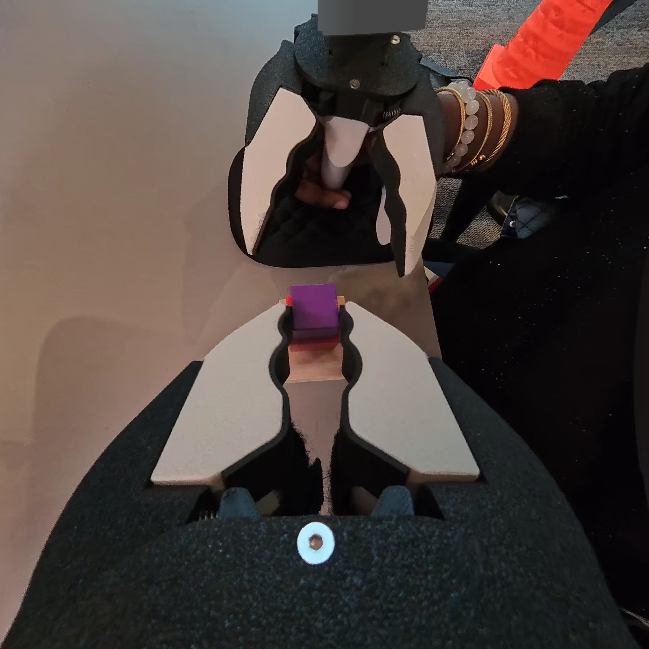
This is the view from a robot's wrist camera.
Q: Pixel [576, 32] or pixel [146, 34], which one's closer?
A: Pixel [146, 34] is closer.
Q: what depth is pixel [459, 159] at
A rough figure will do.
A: Estimated at 11 inches.
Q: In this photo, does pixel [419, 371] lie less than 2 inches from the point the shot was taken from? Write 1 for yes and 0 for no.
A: 0
